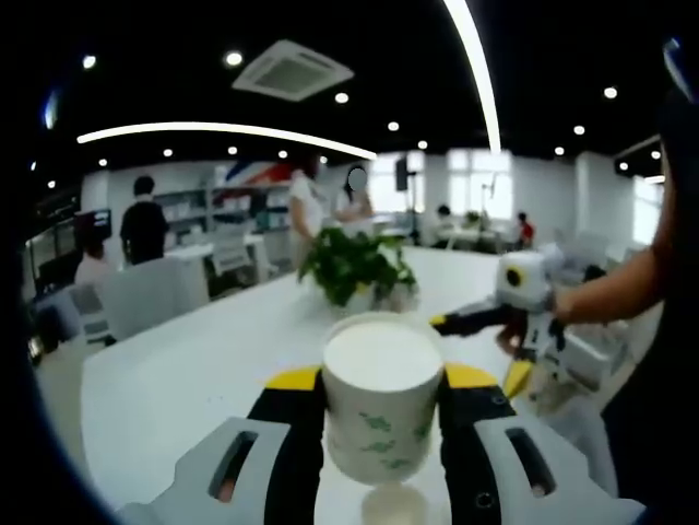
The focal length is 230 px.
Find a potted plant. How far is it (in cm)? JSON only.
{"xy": [363, 268], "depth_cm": 73.0}
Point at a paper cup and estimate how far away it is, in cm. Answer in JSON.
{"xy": [382, 358], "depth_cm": 8.8}
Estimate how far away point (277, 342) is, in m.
0.65
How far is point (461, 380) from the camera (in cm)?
8.2
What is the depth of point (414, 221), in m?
2.27
